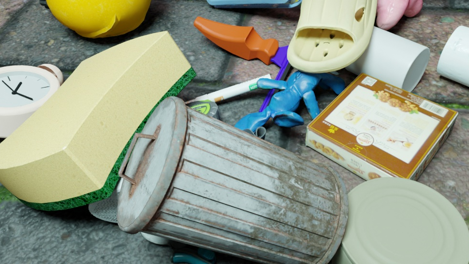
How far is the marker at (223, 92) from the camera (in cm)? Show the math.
Edge pixels: (186, 103), (270, 76)
Actual size across the line of sight: about 13.7 cm
Apparent size = sqrt((270 - 186)^2 + (103 - 76)^2) = 88 px
Focal length: about 440 px
Depth = focal length * actual size / apparent size = 440 * 13.7 / 88 = 68.5 cm
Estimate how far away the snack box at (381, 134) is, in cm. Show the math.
Edge pixels: (323, 109), (433, 156)
Actual size across the line of sight: about 16.2 cm
Apparent size = sqrt((433 - 323)^2 + (156 - 109)^2) = 120 px
Depth = focal length * actual size / apparent size = 440 * 16.2 / 120 = 59.4 cm
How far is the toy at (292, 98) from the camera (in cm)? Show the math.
Edge pixels: (234, 125), (344, 82)
Actual size across the line of sight: about 16.8 cm
Apparent size = sqrt((344 - 234)^2 + (125 - 82)^2) = 118 px
Depth = focal length * actual size / apparent size = 440 * 16.8 / 118 = 62.6 cm
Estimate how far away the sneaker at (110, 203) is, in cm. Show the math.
Edge pixels: (99, 219), (258, 128)
Actual size across the line of sight: about 23.0 cm
Apparent size = sqrt((258 - 99)^2 + (219 - 128)^2) = 183 px
Depth = focal length * actual size / apparent size = 440 * 23.0 / 183 = 55.3 cm
